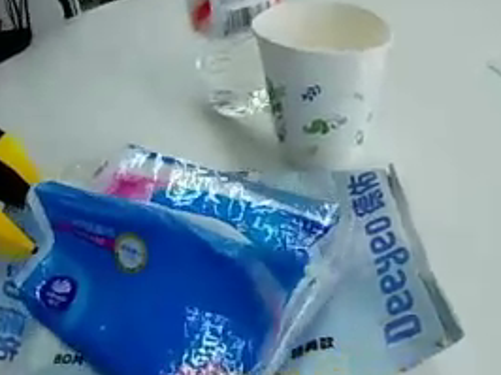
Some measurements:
Give me the depth of the white paper cup @ 307,95.
18.3 cm

the white paper cup @ 307,95, width
5.5 cm

